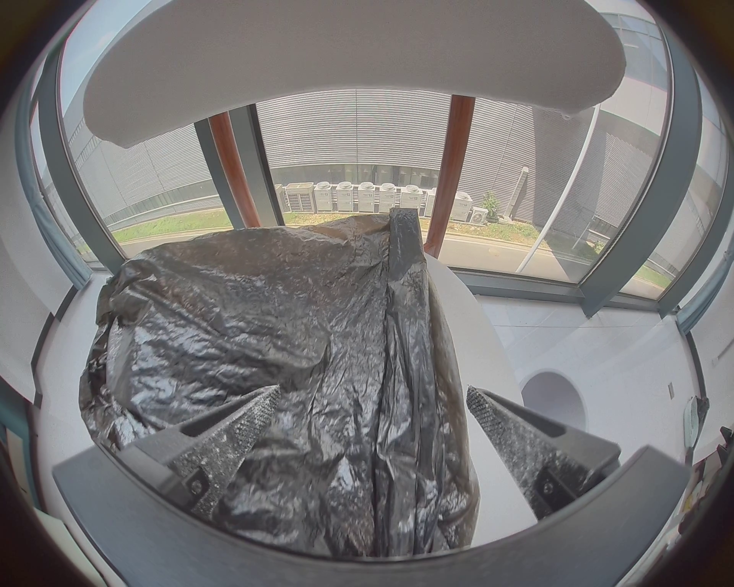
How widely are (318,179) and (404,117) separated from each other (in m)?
0.305

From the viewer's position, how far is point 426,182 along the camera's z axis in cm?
53.2

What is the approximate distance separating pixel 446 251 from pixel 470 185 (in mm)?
256

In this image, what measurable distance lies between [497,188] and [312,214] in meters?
0.611

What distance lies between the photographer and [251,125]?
1.269 feet

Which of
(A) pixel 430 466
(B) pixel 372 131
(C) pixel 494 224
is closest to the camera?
(A) pixel 430 466

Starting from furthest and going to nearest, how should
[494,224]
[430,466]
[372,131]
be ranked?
1. [494,224]
2. [372,131]
3. [430,466]

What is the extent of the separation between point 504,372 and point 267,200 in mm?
712

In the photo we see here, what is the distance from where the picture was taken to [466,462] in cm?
10.0

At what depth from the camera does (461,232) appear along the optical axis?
0.637m

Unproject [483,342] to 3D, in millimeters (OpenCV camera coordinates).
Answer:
(111, 46, 170)

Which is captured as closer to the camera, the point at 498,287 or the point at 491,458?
the point at 491,458

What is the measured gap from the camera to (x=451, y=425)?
11.1cm

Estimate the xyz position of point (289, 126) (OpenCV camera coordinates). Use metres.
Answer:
(-0.212, -0.462, 0.427)

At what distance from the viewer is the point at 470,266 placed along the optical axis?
2.449ft

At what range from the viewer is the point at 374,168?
1.693 feet

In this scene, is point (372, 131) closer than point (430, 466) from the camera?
No

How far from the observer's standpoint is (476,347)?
0.542 feet

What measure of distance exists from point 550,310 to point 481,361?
0.917m

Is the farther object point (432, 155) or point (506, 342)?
point (506, 342)

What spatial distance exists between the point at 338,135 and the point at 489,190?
1.551ft

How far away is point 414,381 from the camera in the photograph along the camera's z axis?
5.10 inches

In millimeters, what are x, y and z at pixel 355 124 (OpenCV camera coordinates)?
(-29, -446, 424)
